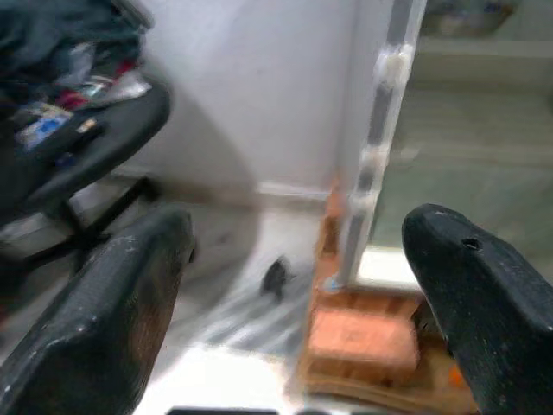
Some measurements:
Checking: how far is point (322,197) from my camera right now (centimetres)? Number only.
110.0
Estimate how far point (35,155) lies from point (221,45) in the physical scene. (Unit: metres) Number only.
0.513
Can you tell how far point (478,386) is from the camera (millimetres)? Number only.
70
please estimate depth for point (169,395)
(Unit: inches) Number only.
29.9
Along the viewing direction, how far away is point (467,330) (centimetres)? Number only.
7.1
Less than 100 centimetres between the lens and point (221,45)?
yes
